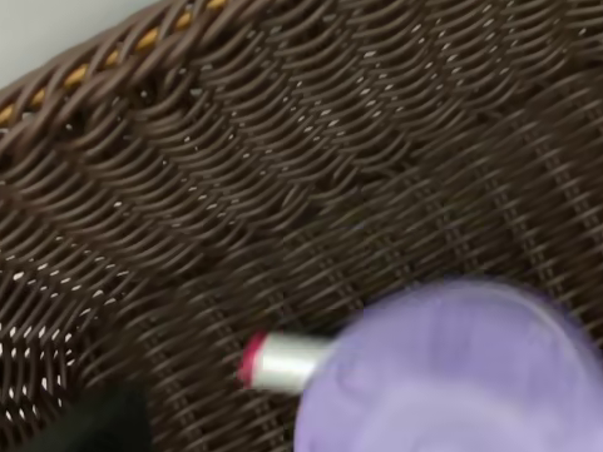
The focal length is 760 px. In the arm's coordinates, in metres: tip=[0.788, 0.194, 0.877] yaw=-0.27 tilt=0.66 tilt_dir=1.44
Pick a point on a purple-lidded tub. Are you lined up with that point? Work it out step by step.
Purple-lidded tub: pixel (459, 397)
Where the gripper would land, going straight down: (411, 400)
Error right in the image ≈ 0.011 m
Error up in the image ≈ 0.001 m
Image right, in the arm's axes = (cos(yaw), sin(yaw)) = (cos(-0.27), sin(-0.27)) = (0.964, -0.267)
Image up, in the arm's axes = (-sin(yaw), cos(yaw)) = (0.267, 0.964)
Move = error right × image right + error up × image up = 0.011 × (0.964, -0.267) + 0.001 × (0.267, 0.964) = (0.011, -0.002) m
New position = tip + move = (0.788, 0.194) + (0.011, -0.002) = (0.799, 0.192) m
Distance to move = √(0.011² + (-0.002)²) = 0.011 m
Lined up (within 0.02 m)? 0.011 < 0.02, so yes
